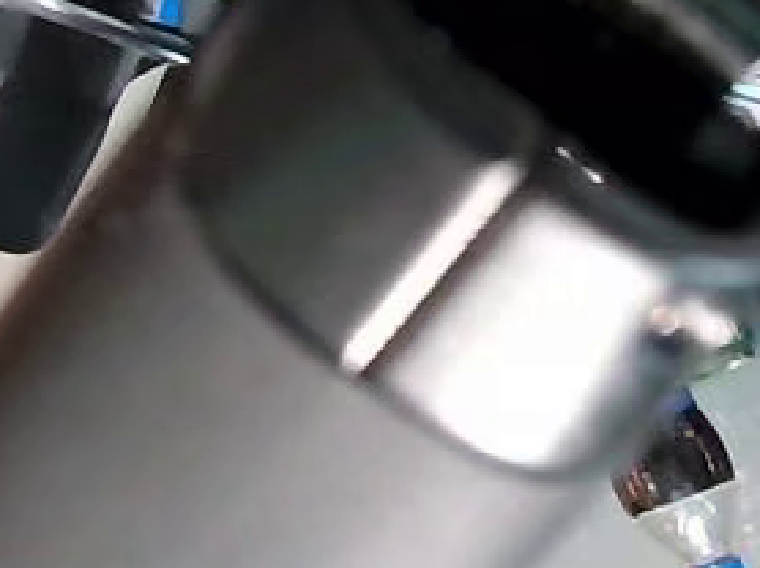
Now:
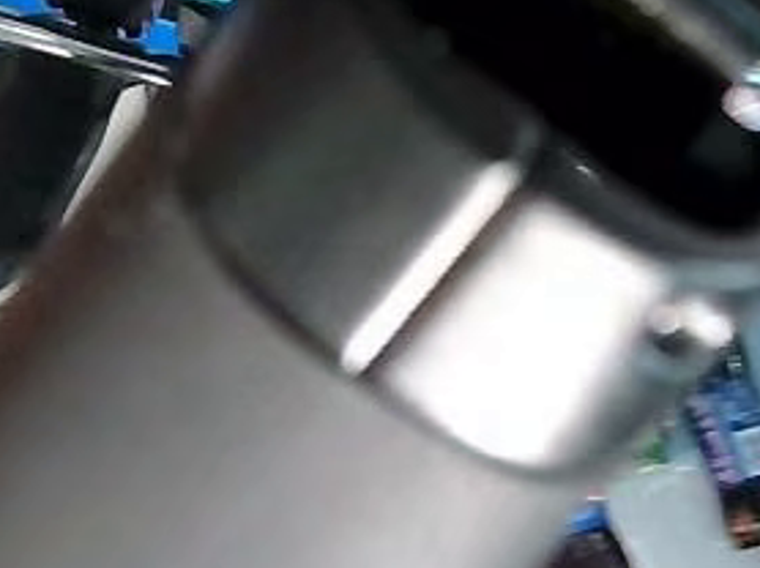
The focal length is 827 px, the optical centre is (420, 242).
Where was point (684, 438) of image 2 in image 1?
out of view
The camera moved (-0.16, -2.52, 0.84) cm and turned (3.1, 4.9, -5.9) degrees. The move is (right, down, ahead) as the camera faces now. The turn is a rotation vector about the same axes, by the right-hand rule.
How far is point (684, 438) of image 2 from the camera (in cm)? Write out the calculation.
In image 1: out of view, so can't triangulate
Estimated depth ≈ 63.8 cm
